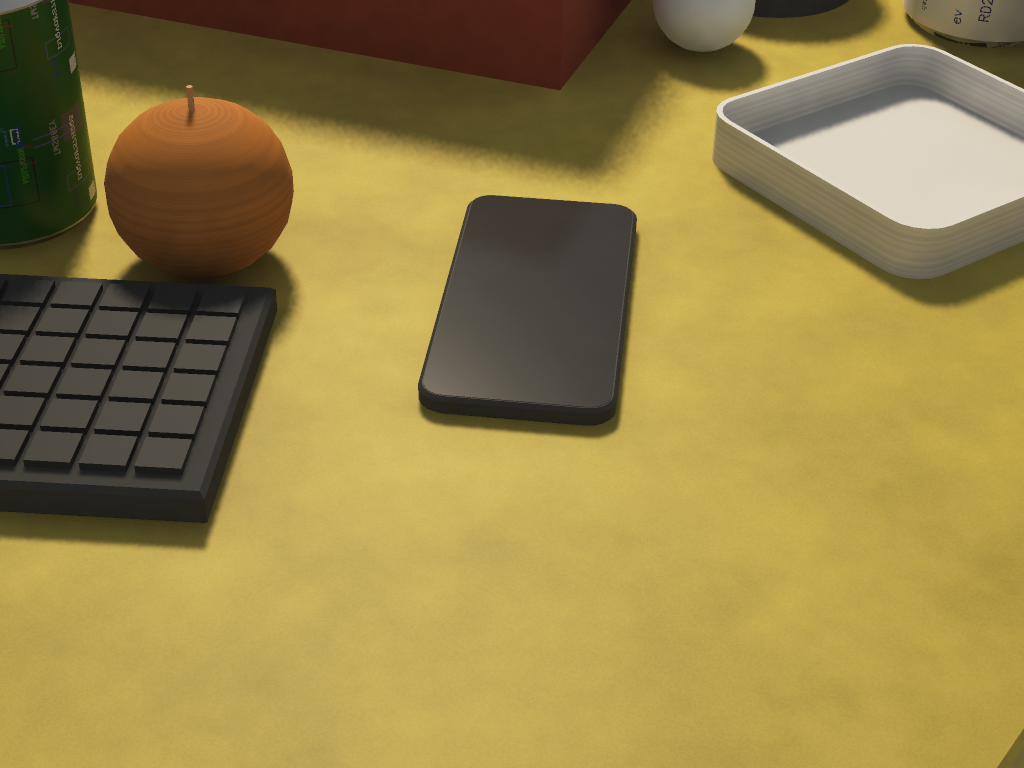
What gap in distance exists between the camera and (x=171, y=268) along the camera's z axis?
0.656 metres

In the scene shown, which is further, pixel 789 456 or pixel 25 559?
pixel 789 456

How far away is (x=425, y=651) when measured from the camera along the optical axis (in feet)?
1.665

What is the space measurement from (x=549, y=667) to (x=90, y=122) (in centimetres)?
41.6

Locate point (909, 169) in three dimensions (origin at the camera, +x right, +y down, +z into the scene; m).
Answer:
(0.184, -0.099, 0.759)

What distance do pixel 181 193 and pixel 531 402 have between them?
0.160 metres

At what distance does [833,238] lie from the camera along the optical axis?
2.338 ft

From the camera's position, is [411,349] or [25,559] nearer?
[25,559]

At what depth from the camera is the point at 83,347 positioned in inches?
23.90

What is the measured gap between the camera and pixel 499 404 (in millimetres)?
600

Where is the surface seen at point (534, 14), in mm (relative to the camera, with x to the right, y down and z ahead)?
(11, -182, 808)

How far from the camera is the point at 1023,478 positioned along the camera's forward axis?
582mm

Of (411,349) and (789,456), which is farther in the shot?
(411,349)

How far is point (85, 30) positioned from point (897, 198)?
43.7cm

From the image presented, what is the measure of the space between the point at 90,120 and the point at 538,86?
22.1cm

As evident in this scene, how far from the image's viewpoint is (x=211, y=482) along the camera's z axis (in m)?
0.555

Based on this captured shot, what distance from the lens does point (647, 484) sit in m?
0.575
